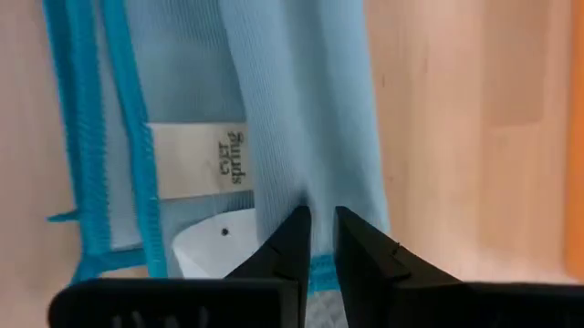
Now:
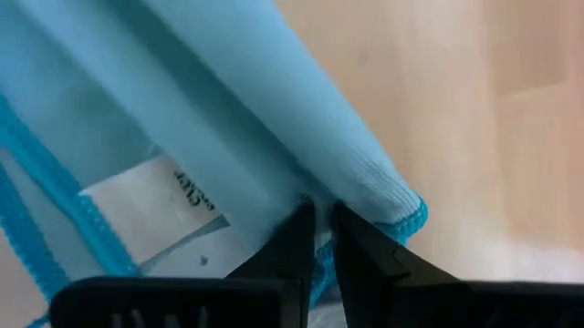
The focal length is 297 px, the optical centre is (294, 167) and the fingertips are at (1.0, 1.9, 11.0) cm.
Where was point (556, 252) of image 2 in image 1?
[513, 261]
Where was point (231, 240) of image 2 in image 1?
[249, 223]
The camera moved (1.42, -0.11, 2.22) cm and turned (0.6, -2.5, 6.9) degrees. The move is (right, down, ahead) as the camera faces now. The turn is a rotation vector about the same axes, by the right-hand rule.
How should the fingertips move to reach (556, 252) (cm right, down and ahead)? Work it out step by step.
In image 1: (513, 261)
Lens distortion: small
Without the rotation = (513, 261) rotated by (-0.6, 2.5, -6.9) degrees = (545, 239)
Shift in y = 239 - 252 = -13 px
Pixels from centre = 239 - 167 = 72 px
Depth = (focal length × move down - pixels from centre × move ahead) / shift = (297 × (-0.11) - 72 × 2.22) / (-13) = (-32.67 - 159.84) / (-13) = -192.51 / (-13) = 14.8 cm
Right of the camera ≈ 13.2 cm
Down from the camera ≈ 4.4 cm
From the fingertips = (right, down, depth) - fingertips = (13.2, 4.4, 14.8) - (1.0, 1.9, 11.0) = (12.2, 2.5, 3.8) cm
Between the fingers? no
